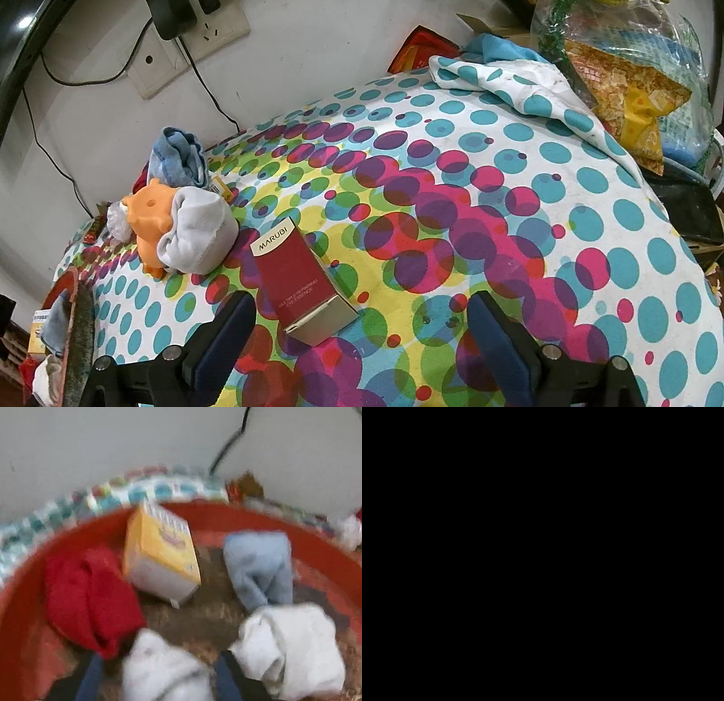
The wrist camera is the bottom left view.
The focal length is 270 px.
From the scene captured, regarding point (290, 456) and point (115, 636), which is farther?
point (290, 456)

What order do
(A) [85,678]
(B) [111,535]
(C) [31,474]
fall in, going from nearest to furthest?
1. (A) [85,678]
2. (B) [111,535]
3. (C) [31,474]

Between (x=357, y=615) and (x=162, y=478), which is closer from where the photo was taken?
(x=357, y=615)

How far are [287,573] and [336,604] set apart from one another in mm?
90

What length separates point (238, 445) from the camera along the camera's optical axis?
1.338 ft

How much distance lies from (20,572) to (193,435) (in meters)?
0.35

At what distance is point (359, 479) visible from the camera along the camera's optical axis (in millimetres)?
376

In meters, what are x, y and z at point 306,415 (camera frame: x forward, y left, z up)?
(0.350, -0.202, 0.224)

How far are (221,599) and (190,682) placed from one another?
111 millimetres

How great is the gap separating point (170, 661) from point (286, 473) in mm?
391

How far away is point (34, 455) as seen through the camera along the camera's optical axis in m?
0.49

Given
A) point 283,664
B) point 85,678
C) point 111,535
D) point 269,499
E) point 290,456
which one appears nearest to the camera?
point 85,678

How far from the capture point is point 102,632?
0.14 metres

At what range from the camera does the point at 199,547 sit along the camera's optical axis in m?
0.28

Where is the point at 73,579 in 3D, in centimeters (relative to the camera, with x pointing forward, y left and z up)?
(14.4, 6.1, -1.4)

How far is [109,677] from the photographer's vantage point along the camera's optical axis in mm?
149

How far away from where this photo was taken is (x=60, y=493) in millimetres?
532

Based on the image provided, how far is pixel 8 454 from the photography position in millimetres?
498

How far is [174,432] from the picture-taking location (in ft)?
1.38

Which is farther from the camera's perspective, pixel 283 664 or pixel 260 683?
pixel 283 664

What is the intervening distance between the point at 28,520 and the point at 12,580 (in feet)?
1.27

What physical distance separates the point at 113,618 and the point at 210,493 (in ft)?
0.84

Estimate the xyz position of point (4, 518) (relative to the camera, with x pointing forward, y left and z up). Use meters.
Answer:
(0.608, 0.474, 0.110)
